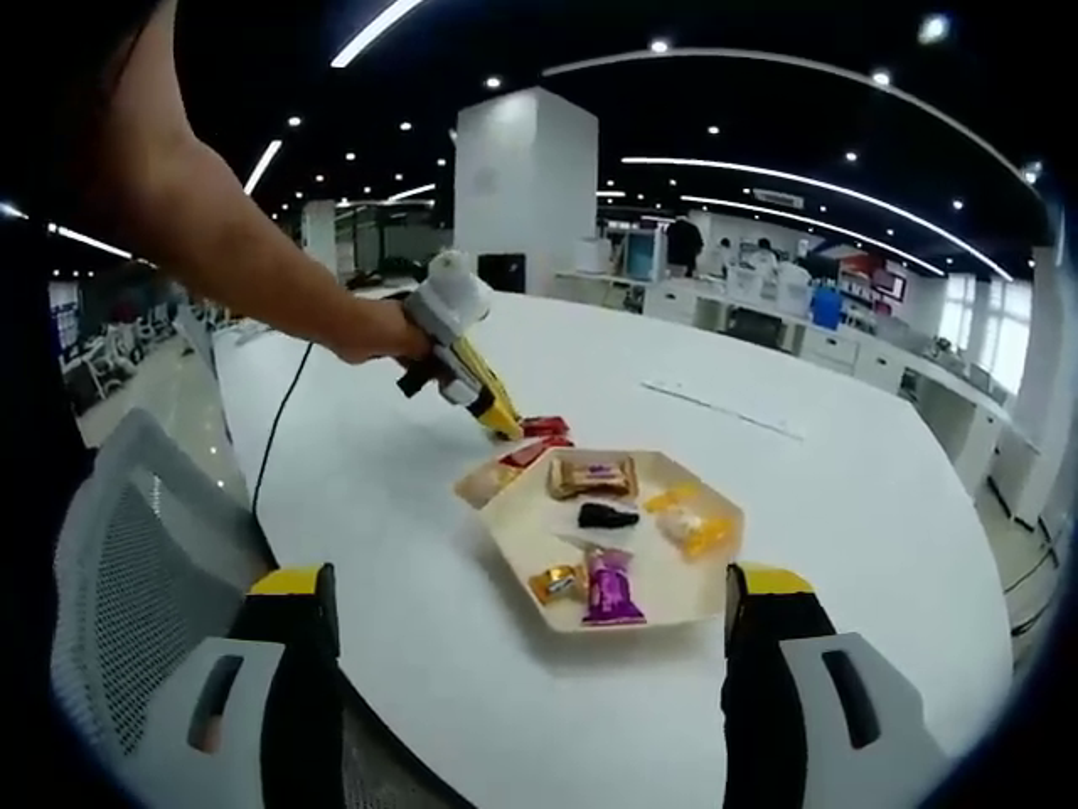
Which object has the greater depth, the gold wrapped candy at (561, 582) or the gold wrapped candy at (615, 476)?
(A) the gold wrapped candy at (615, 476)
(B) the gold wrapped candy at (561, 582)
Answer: (A) the gold wrapped candy at (615, 476)
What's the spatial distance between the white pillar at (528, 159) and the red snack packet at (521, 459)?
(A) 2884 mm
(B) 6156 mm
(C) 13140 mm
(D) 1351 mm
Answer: (A) 2884 mm
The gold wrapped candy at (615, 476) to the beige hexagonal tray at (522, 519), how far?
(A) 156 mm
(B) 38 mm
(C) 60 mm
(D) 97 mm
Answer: (D) 97 mm
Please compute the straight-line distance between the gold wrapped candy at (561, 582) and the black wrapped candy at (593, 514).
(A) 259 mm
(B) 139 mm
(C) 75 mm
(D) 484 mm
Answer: (C) 75 mm
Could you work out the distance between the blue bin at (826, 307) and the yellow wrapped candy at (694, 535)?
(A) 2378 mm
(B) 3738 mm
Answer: (A) 2378 mm
